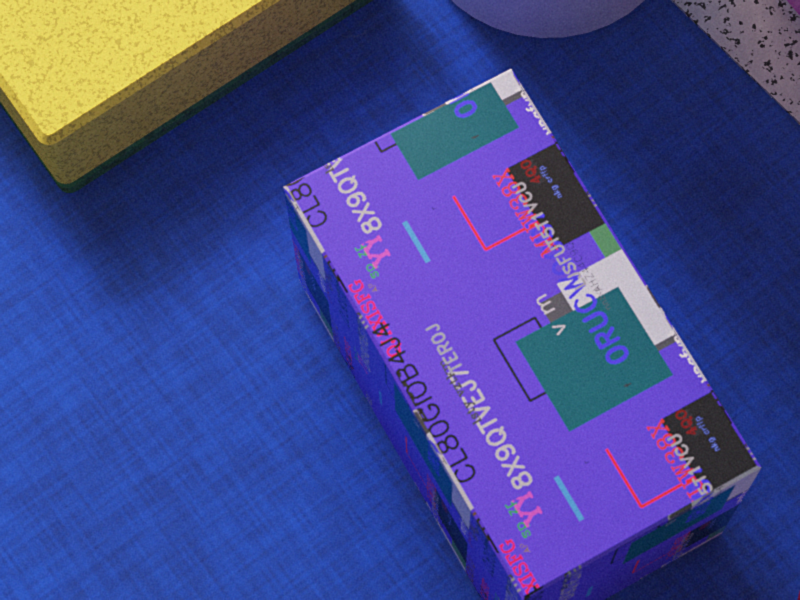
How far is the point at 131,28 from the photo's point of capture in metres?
0.574

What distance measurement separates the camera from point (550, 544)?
0.494 m

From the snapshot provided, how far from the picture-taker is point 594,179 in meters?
0.600

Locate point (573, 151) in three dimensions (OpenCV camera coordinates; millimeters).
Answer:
(48, -41, 602)

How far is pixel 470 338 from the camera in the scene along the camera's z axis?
20.06 inches

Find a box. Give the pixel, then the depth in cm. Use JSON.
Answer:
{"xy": [515, 353], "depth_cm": 50.8}

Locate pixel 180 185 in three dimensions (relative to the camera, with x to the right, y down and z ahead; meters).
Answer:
(-0.061, -0.032, 0.600)

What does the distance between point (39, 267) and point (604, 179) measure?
157 millimetres

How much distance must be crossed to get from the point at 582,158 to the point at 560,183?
3.21 inches

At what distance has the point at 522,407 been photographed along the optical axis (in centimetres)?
50.4

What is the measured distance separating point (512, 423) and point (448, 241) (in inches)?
1.86

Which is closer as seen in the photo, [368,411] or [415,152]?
[415,152]

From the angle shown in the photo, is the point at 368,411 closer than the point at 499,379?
No

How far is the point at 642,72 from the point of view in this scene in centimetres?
61.0

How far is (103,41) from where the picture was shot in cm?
57.3

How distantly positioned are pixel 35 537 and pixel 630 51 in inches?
8.37

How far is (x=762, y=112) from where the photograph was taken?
0.605m

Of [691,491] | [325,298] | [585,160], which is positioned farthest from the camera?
[585,160]
